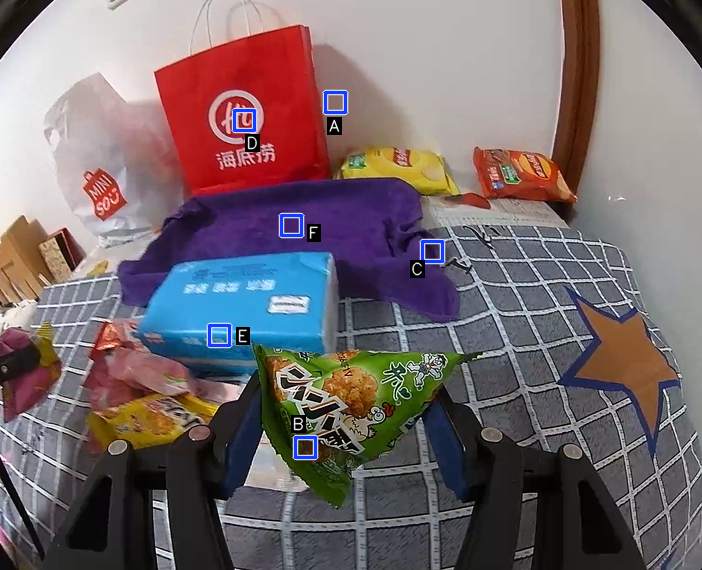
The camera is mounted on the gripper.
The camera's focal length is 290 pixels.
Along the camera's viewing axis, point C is 27.3 cm out.
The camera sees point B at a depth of 9.4 cm.
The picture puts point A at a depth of 42.7 cm.
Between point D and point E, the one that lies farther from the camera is point D.
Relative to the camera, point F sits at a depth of 37.6 cm.
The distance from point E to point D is 31.9 cm.
